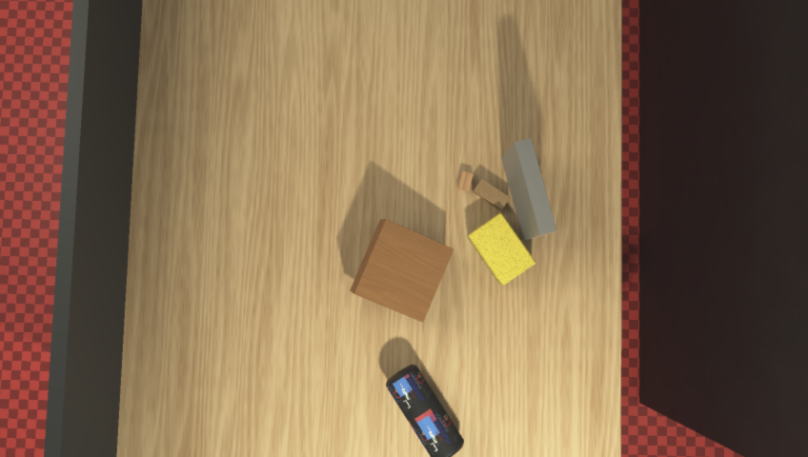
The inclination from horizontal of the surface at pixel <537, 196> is 0°.
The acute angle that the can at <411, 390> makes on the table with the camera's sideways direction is 57°.
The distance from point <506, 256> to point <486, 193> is 99 mm.
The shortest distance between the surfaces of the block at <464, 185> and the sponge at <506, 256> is 54 mm.
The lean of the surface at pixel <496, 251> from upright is 90°.
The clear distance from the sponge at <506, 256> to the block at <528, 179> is 9 mm.
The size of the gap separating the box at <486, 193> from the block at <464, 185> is 6 mm.
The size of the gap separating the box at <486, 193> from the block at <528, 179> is 5 mm.
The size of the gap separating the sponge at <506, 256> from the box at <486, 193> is 7 mm.
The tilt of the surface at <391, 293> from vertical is 78°.
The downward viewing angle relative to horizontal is 86°.
